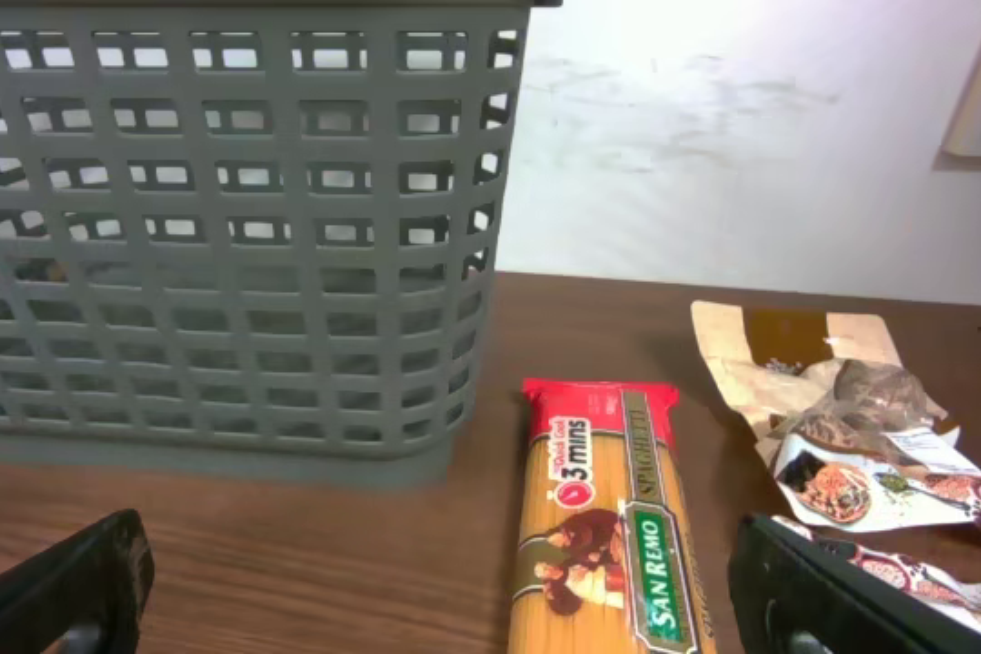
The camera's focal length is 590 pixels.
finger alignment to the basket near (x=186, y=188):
0.110 m left, 0.020 m up.
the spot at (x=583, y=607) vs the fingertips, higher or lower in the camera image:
Lower.
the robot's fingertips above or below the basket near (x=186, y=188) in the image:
Below.
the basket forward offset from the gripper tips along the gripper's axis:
0.180 m.
